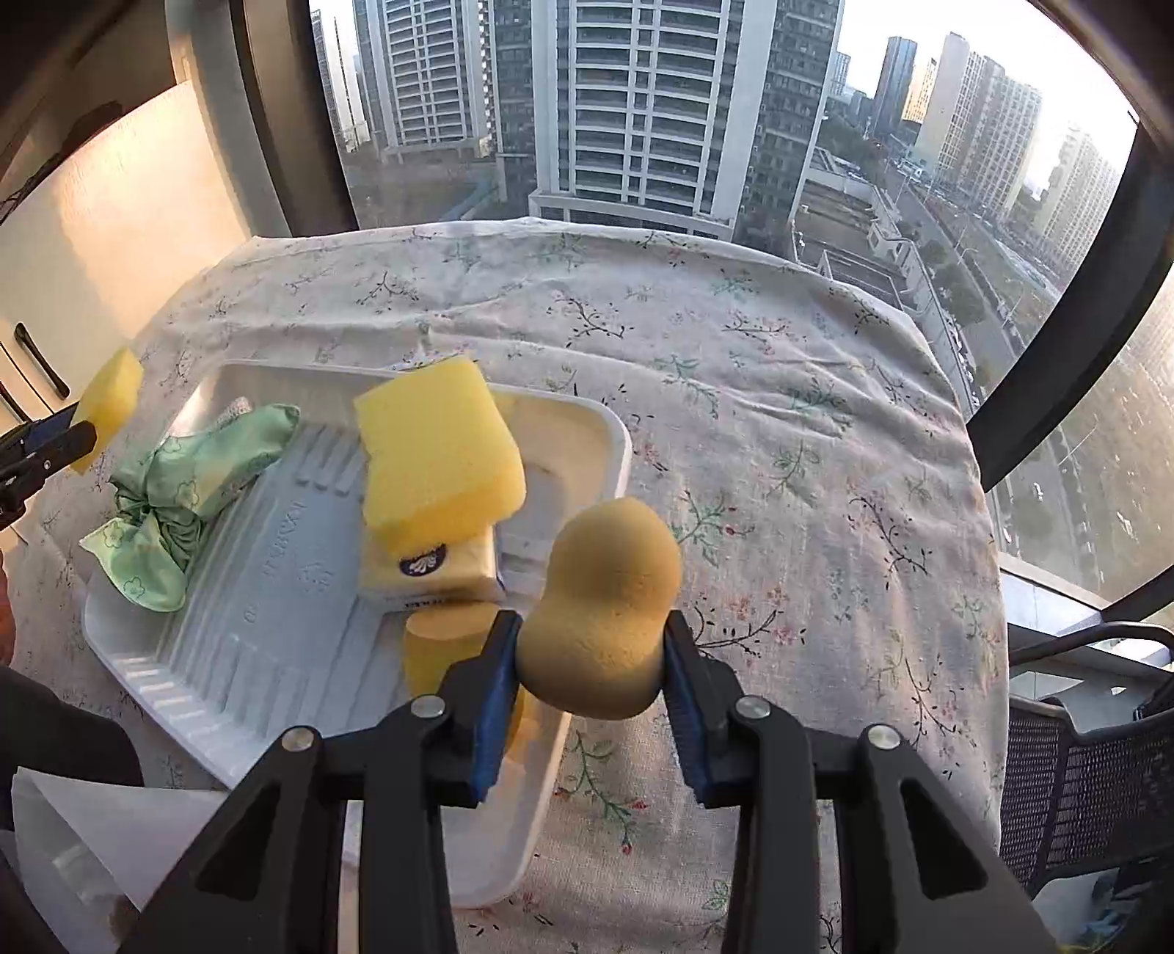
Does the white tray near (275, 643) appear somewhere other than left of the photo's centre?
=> No
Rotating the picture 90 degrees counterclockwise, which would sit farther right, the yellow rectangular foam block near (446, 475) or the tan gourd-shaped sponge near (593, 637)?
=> The tan gourd-shaped sponge
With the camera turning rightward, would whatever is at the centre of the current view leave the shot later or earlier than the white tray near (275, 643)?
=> Later
